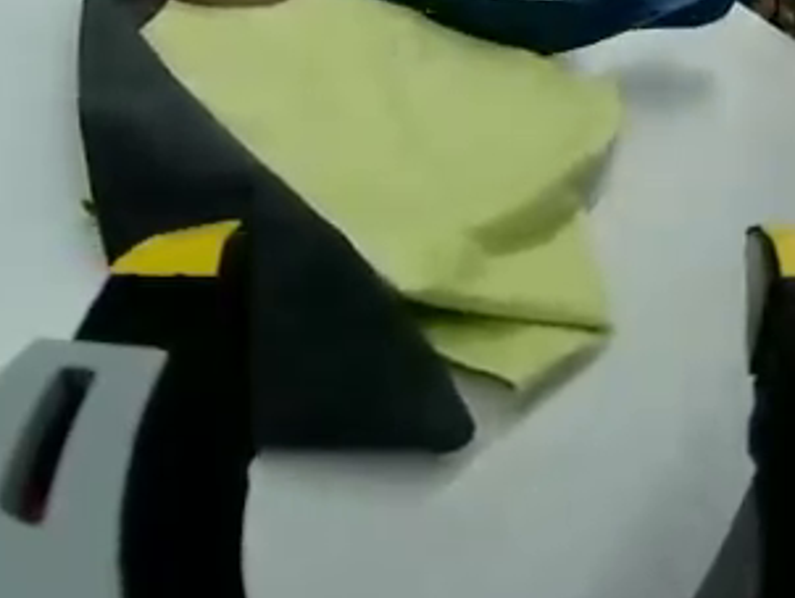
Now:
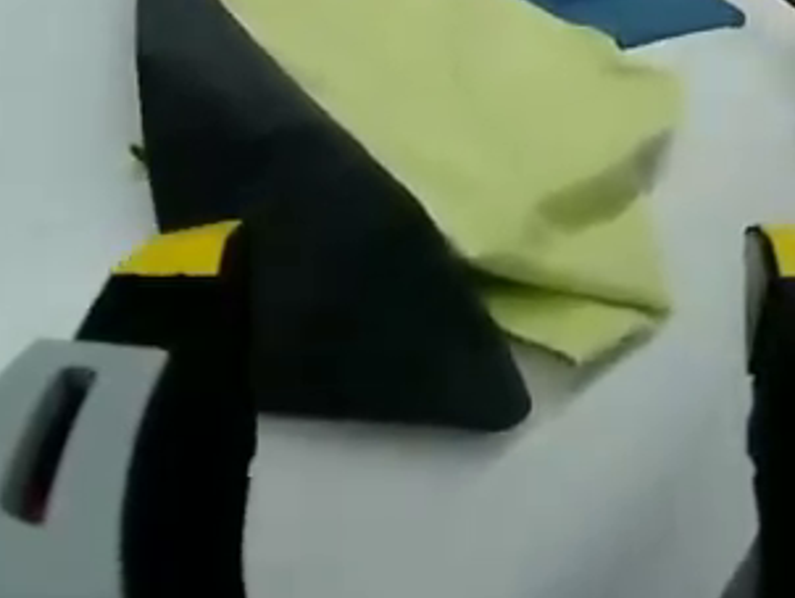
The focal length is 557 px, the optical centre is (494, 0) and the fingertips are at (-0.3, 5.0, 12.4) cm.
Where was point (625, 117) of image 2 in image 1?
[560, 138]
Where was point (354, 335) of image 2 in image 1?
[296, 368]
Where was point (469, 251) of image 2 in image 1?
[402, 285]
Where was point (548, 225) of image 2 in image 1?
[484, 251]
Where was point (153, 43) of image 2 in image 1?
[94, 100]
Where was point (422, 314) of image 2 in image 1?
[359, 346]
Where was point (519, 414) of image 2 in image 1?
[464, 438]
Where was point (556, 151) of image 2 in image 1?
[490, 177]
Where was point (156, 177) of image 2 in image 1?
[105, 227]
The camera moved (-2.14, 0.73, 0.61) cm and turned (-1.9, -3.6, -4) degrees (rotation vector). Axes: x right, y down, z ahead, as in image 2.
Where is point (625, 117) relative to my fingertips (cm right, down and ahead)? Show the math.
Match in image 1: (560, 138)
Lens distortion: small
Corrected for the turn = (560, 138) rotated by (1.9, 3.6, 4) degrees = (586, 125)
Shift in x = 586 − 625 = -39 px
Pixels from centre = 586 − 494 = 92 px
Depth = (focal length × move right − pixels from centre × move ahead) ÷ shift = (557 × (-2.14) − 92 × 0.61) ÷ (-39) = (-1191.98 − 56.12) ÷ (-39) = -1248.1 ÷ (-39) = 32.0 cm
Right of the camera ≈ 7.8 cm
Down from the camera ≈ 7.0 cm
Offset = (right, down, depth) − fingertips = (7.8, 7.0, 32.0) − (-0.3, 5.0, 12.4) = (8.1, 2.0, 19.6) cm
Between the fingers? no
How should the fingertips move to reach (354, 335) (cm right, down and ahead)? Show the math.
Match in image 1: (296, 368)
Lens distortion: too large to triangulate
Depth by eye ≈ 15.0 cm
Right of the camera ≈ -4.5 cm
Down from the camera ≈ 10.7 cm
Offset = (right, down, depth) − fingertips = (-4.5, 10.7, 15.0) − (-0.3, 5.0, 12.4) = (-4.2, 5.7, 2.6) cm
Between the fingers? no
